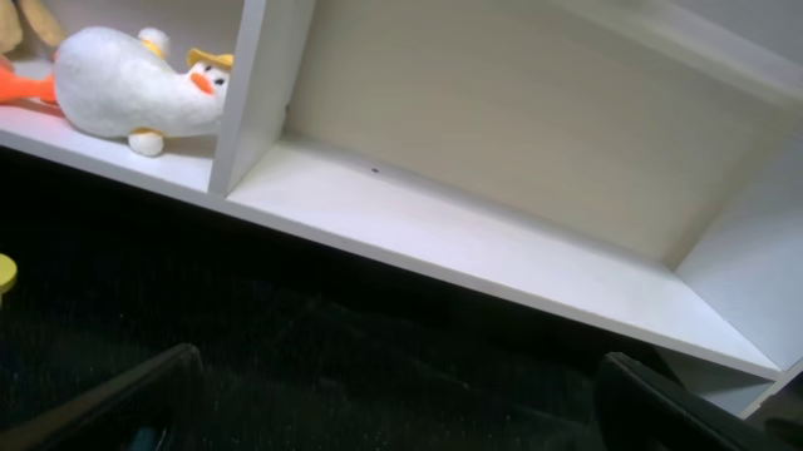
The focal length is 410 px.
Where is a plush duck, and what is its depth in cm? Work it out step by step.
Location: (123, 98)
Opposite edges: (96, 135), (130, 36)
Span in the image = sqrt((130 - 96)**2 + (135 - 36)**2) = 105 px
Real span ~ 7.8 cm
Distance from the camera = focal length * real span / span in the image = 410 * 7.8 / 105 = 30.5 cm
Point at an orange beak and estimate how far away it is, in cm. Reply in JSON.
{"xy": [196, 77], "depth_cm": 30.9}
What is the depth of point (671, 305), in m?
0.439
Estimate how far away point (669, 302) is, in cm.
44.3
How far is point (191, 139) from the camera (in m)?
0.360
